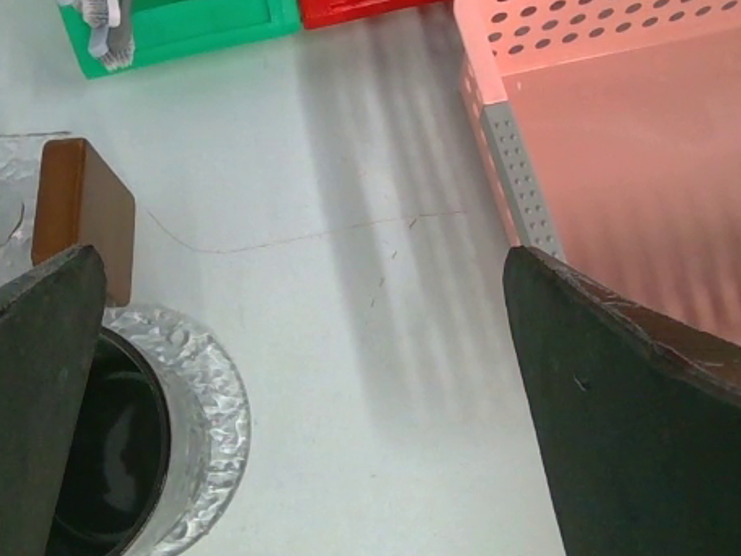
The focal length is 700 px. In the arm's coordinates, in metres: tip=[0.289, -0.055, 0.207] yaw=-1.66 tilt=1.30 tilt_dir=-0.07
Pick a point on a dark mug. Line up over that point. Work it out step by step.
Dark mug: at (103, 446)
Going straight down, the gripper lands at: (336, 392)
Error right in the picture ≈ -0.108 m
Error up in the picture ≈ -0.024 m
Picture right, in the arm's axes = (cos(yaw), sin(yaw)) = (cos(-1.66), sin(-1.66)) = (-0.089, -0.996)
Picture up, in the arm's axes = (-sin(yaw), cos(yaw)) = (0.996, -0.089)
Move = error right · picture right + error up · picture up = -0.108 · (-0.089, -0.996) + (-0.024) · (0.996, -0.089) = (-0.014, 0.110) m
New position = tip + move = (0.289, -0.055) + (-0.014, 0.110) = (0.275, 0.055) m
Distance to move = √((-0.014)² + 0.110²) = 0.111 m
Lined up before the move (within 0.02 m)? 0.111 ≥ 0.02, so no
